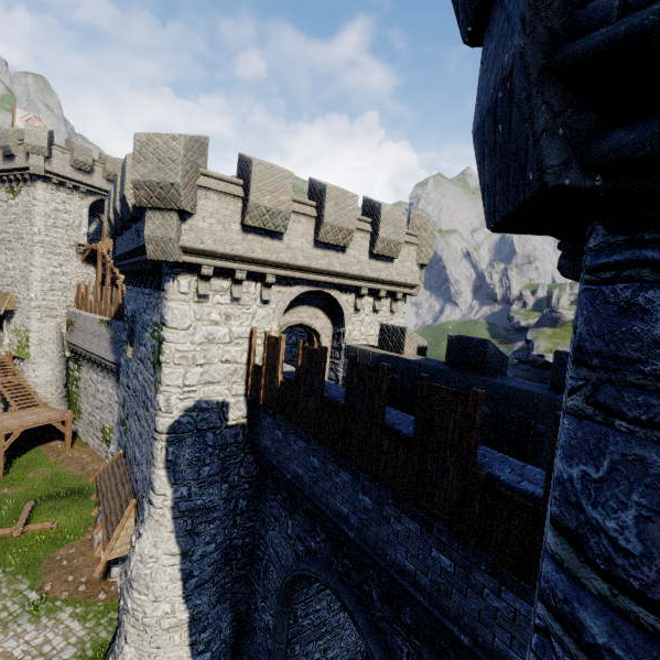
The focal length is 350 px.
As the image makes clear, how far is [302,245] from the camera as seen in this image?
1168cm

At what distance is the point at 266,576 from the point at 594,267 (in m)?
13.3

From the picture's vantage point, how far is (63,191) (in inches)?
1107

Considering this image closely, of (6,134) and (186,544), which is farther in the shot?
(6,134)

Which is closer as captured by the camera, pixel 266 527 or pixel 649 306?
pixel 649 306

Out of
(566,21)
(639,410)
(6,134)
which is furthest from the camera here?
(6,134)

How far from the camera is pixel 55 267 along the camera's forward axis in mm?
28365

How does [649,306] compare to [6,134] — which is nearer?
[649,306]

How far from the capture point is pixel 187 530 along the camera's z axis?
10.8m

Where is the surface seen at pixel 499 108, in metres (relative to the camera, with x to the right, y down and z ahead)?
(0.90, -1.17, 1.82)

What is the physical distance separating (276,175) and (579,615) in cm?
1078

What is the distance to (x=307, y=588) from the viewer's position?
36.4 ft

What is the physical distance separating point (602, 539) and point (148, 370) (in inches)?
492

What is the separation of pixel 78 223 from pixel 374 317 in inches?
1112

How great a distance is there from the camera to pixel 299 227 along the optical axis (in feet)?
37.8

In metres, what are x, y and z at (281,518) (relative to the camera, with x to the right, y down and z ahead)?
(-1.48, 5.76, 10.96)

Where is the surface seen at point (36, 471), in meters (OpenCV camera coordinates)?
(-19.22, 9.22, 23.81)

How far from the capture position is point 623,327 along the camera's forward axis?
170 centimetres

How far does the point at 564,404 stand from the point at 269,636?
44.2 ft

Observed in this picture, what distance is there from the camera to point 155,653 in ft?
34.7

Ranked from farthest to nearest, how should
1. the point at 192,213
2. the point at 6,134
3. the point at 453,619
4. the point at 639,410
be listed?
the point at 6,134, the point at 192,213, the point at 453,619, the point at 639,410

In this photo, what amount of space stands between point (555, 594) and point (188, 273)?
10297 mm

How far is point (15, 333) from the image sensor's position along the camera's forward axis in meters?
28.4
